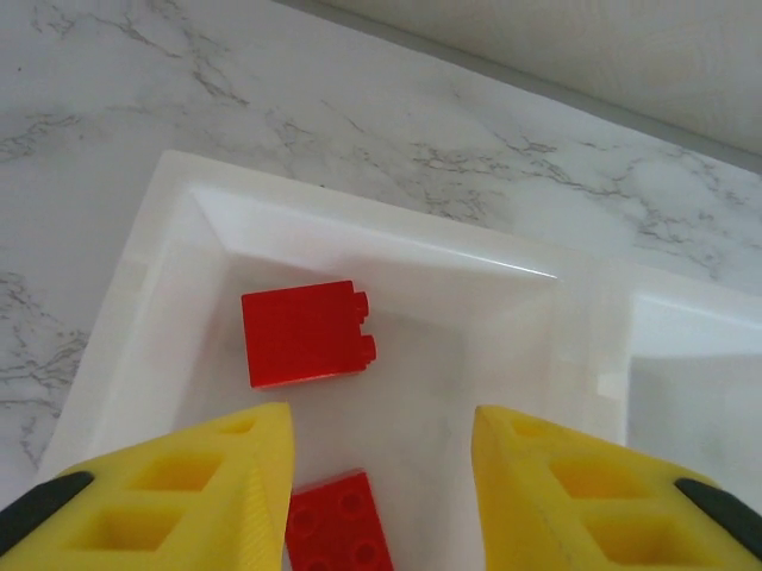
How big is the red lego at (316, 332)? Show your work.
Real size ≈ 3.8 cm
Edge pixels: (246, 342), (358, 327)
Size in the image = sqrt((358 - 246)^2 + (342 - 327)^2) = 113 px
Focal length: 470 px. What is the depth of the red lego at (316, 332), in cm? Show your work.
Distance = focal length * real size / size in the image = 470 * 3.8 / 113 = 15.8 cm
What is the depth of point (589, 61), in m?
0.234
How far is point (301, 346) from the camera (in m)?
0.156
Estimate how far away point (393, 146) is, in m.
0.218
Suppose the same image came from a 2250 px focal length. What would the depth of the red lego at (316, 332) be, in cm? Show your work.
Distance = focal length * real size / size in the image = 2250 * 3.8 / 113 = 75.7 cm
